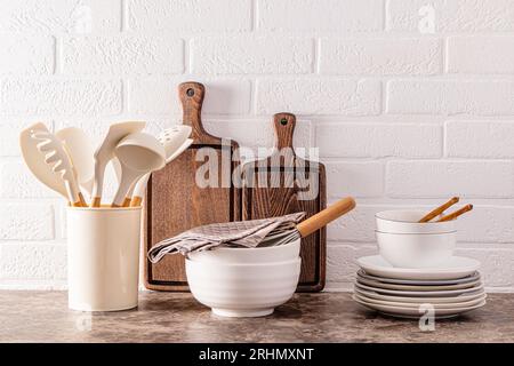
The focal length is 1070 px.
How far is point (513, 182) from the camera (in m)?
1.817
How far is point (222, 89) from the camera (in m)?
1.827
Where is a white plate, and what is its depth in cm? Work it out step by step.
Position in the image: (420, 299)
Endpoints: (355, 292), (484, 295)
Size in pixels = sqrt((484 - 355)**2 + (295 - 292)**2) = 129 px
Physical size ~ 19.3 cm
Distance from the camera = focal length * physical size / size in pixels = 1070 * 19.3 / 129 = 160.1 cm
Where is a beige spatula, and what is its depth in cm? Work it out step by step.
Position in the image: (109, 153)
Endpoints: (91, 205), (125, 122)
Size in pixels = sqrt((125 - 91)**2 + (205 - 122)**2) = 90 px
Physical size ~ 13.3 cm
Distance from the camera = focal length * physical size / size in pixels = 1070 * 13.3 / 90 = 158.1 cm
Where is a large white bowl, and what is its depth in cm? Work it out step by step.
Position in the image: (242, 286)
Endpoints: (190, 286), (297, 284)
Size in pixels = sqrt((297 - 190)**2 + (286 - 284)**2) = 107 px
Physical size ~ 15.9 cm
Distance from the camera = focal length * physical size / size in pixels = 1070 * 15.9 / 107 = 159.0 cm
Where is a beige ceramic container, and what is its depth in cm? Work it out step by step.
Position in the image: (103, 257)
Endpoints: (102, 310), (104, 208)
Size in pixels = sqrt((104 - 102)**2 + (310 - 208)**2) = 102 px
Physical size ~ 15.5 cm
Distance from the camera = focal length * physical size / size in pixels = 1070 * 15.5 / 102 = 162.6 cm
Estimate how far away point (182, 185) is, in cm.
180.3
